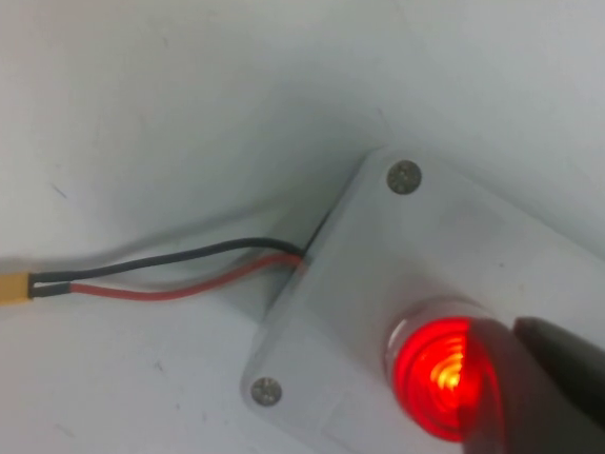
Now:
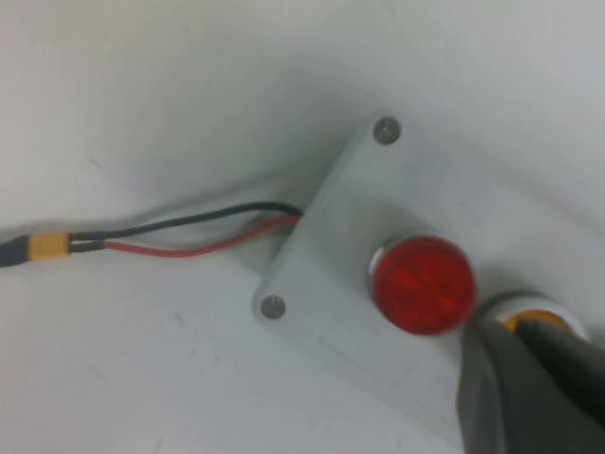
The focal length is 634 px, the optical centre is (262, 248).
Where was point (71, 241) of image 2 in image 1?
[32, 284]
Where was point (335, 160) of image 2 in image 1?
[339, 187]
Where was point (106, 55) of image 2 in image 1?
[66, 65]
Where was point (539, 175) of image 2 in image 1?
[582, 203]
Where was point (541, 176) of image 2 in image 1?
[584, 205]
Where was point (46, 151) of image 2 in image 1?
[0, 178]
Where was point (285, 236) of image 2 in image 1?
[282, 275]
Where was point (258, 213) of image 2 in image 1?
[249, 250]
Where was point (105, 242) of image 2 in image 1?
[73, 285]
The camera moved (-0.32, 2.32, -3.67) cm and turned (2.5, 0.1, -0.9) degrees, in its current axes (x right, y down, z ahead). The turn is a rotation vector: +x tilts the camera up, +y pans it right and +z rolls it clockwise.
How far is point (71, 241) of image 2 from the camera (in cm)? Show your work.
In image 1: (32, 284)
Lens distortion: small
Corrected for the turn = (32, 284) rotated by (-2.5, -0.1, 0.9) degrees = (29, 308)
Disparity in y = 308 - 241 = 67 px
Pixels from centre = 308 - 248 = 60 px
Depth = (focal length · move down - pixels from centre · move ahead) / disparity = (634 · 2.32 - 60 · (-3.67)) / 67 = (1470.88 - (-220.2)) / 67 = 1691.08 / 67 = 25.2 cm
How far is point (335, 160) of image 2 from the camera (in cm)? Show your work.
In image 1: (339, 187)
Lens distortion: small
Corrected for the turn = (339, 187) rotated by (-2.5, -0.1, 0.9) degrees = (338, 216)
Disparity in y = 216 - 160 = 56 px
Pixels from centre = 216 - 248 = -32 px
Depth = (focal length · move down - pixels from centre · move ahead) / disparity = (634 · 2.32 - (-32) · (-3.67)) / 56 = (1470.88 - 117.44) / 56 = 1353.44 / 56 = 24.2 cm
